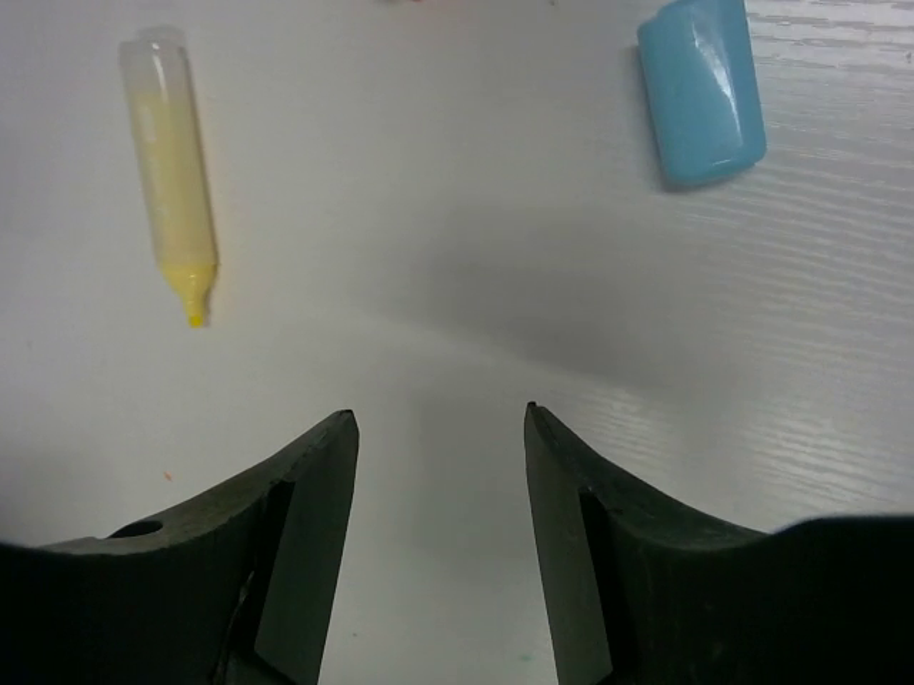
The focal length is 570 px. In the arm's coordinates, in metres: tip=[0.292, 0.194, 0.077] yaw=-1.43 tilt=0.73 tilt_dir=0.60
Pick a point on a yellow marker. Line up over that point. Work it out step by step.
Yellow marker: at (153, 63)
Going straight down, the gripper lands at: (498, 370)
Offset right in the image: about -0.123 m
Offset up in the image: about 0.106 m
Image right, in the arm's axes = (cos(yaw), sin(yaw)) = (cos(-1.43), sin(-1.43)) = (0.140, -0.990)
Image up, in the arm's axes = (-sin(yaw), cos(yaw)) = (0.990, 0.140)
Move = offset right * image right + offset up * image up = -0.123 * (0.140, -0.990) + 0.106 * (0.990, 0.140) = (0.088, 0.137) m
Goal = tip + move = (0.292, 0.194) + (0.088, 0.137) = (0.380, 0.331) m
Length of the move = sqrt(0.088^2 + 0.137^2) = 0.163 m
Lined up before the move (within 0.02 m)? 0.163 >= 0.02, so no
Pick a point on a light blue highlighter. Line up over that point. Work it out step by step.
Light blue highlighter: at (696, 50)
Going straight down, the gripper lands at: (498, 370)
Offset right in the image: about 0.056 m
Offset up in the image: about 0.090 m
Image right, in the arm's axes = (cos(yaw), sin(yaw)) = (cos(-1.43), sin(-1.43)) = (0.140, -0.990)
Image up, in the arm's axes = (-sin(yaw), cos(yaw)) = (0.990, 0.140)
Move = offset right * image right + offset up * image up = 0.056 * (0.140, -0.990) + 0.090 * (0.990, 0.140) = (0.097, -0.043) m
Goal = tip + move = (0.292, 0.194) + (0.097, -0.043) = (0.389, 0.151) m
Length of the move = sqrt(0.097^2 + (-0.043)^2) = 0.106 m
Lined up before the move (within 0.02 m)? 0.106 >= 0.02, so no
